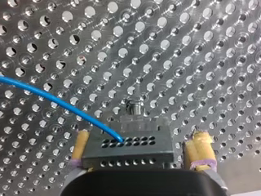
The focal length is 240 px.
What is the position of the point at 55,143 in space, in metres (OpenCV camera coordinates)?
(-0.083, 0.050, 0.275)

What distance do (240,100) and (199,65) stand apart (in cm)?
6.1

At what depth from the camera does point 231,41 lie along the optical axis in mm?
221

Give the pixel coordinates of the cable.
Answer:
[41,92]

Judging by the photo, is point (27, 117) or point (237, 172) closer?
point (27, 117)

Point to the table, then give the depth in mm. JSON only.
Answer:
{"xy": [232, 61], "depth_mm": 230}

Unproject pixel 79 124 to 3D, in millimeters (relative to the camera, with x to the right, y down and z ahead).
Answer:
(-54, 28, 263)

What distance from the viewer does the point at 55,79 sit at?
0.24 meters

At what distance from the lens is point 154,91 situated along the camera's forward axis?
9.64 inches

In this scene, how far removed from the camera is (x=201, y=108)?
253 millimetres

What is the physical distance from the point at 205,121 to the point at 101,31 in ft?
0.46

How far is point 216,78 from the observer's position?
238 millimetres

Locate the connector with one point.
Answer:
[130, 149]

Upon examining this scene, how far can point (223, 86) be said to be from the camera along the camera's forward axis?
242 mm

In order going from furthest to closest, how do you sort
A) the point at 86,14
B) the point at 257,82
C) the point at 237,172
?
the point at 237,172, the point at 257,82, the point at 86,14

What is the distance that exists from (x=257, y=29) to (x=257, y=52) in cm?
2.1

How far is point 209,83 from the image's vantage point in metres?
0.24

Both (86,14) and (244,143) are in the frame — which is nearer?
(86,14)

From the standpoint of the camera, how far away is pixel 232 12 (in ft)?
0.69

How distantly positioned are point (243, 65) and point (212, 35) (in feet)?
0.15
